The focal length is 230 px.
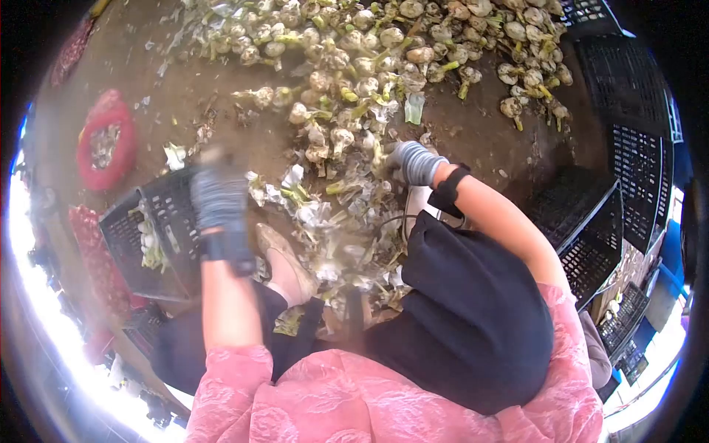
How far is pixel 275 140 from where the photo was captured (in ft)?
1.548

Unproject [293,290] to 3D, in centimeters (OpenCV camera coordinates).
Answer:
(-13.7, 13.1, 50.4)

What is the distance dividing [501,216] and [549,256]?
0.093 m

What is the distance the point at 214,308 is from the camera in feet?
0.824

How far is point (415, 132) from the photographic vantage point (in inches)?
17.52

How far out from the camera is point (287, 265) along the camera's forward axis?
0.511 meters

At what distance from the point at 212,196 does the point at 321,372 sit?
265 millimetres

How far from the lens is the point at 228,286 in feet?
0.854

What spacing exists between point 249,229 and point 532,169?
2.523 feet

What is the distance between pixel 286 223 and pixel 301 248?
8.1 cm

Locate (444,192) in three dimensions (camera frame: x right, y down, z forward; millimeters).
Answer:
(143, -64, 333)

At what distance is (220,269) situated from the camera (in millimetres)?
255

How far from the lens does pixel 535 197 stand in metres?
0.479

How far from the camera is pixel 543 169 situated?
0.447 metres

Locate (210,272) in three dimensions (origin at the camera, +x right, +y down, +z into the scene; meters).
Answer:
(-0.186, 0.050, 0.251)

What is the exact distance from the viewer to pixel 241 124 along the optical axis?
17.55 inches

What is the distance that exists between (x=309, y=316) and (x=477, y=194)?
33.9 cm
